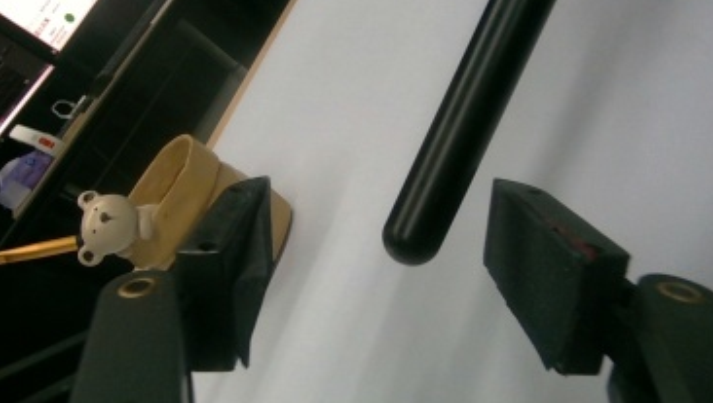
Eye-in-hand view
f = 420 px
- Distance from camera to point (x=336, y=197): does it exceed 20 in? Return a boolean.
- false
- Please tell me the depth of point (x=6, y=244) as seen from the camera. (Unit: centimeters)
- 88.0 cm or so.
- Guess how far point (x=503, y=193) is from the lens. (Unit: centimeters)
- About 9.2 cm from the camera.
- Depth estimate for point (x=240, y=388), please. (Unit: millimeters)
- Roughly 219 mm.
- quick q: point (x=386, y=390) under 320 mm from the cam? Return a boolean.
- true
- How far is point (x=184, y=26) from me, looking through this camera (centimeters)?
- Roughly 160.3 cm from the viewpoint.
